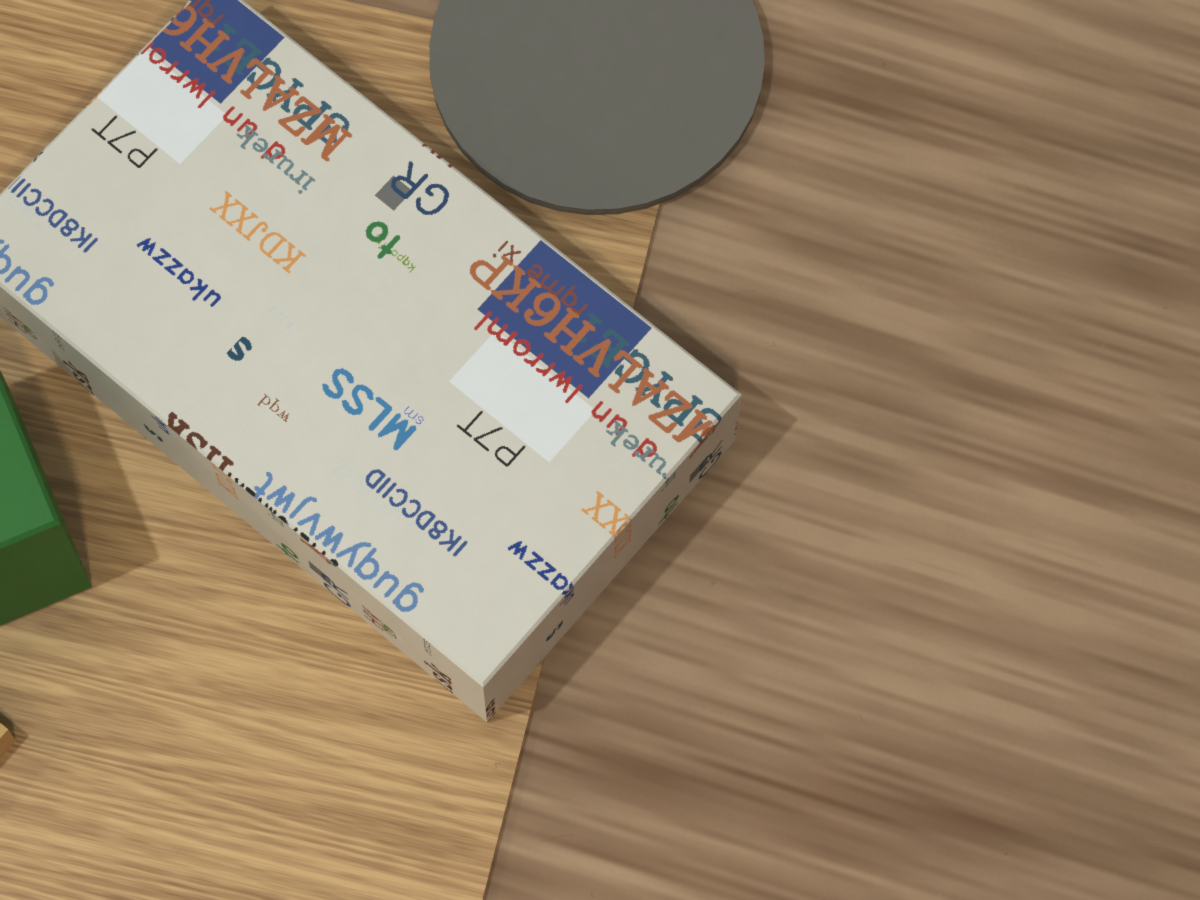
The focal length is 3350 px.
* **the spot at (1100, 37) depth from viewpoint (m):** 0.910
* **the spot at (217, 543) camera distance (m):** 0.861
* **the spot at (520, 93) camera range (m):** 0.897
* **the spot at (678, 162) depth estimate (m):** 0.891
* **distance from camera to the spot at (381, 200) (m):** 0.851
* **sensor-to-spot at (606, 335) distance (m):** 0.840
